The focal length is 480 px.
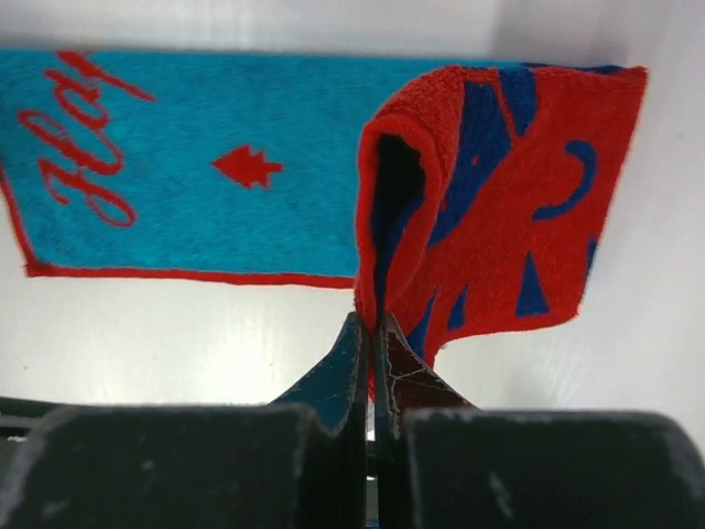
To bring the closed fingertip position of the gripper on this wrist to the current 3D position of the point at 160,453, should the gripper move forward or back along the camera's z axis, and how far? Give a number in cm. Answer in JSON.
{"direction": "back", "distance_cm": 11.6}

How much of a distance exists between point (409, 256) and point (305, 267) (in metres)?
0.152

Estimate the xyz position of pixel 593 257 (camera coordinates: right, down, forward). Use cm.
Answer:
(13.5, -0.4, 25.9)

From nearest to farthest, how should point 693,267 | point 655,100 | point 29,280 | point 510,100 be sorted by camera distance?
point 510,100
point 655,100
point 693,267
point 29,280

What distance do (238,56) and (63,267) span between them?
16.9 centimetres

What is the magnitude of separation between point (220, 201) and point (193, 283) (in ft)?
0.214

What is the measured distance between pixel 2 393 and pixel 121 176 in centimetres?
22.5

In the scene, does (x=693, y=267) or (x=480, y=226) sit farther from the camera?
(x=693, y=267)

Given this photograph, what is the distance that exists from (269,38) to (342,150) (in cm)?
6.2

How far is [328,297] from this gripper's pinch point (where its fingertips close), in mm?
153

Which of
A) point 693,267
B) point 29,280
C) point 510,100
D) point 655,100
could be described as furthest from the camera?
point 29,280

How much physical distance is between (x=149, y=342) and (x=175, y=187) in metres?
0.123

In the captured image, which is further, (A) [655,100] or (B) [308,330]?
(B) [308,330]

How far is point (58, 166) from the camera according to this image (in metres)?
0.263

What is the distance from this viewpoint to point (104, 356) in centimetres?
34.1

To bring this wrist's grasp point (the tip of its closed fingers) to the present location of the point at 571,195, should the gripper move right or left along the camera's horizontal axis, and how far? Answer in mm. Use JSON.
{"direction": "right", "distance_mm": 100}

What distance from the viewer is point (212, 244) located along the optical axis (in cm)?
27.9

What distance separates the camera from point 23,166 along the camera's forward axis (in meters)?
0.264

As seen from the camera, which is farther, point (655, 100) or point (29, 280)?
point (29, 280)

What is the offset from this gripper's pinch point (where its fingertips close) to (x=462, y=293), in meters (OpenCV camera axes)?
(0.045, -0.004, 0.072)

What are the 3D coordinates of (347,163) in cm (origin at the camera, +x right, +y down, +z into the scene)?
(-0.2, -5.3, 25.0)

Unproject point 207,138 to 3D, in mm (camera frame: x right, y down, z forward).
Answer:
(-74, -65, 249)

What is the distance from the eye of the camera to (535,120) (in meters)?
0.200

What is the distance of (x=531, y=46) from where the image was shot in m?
0.220

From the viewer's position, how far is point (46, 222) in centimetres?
28.0

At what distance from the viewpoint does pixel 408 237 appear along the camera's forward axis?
5.16 inches

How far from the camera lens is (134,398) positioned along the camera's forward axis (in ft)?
1.182
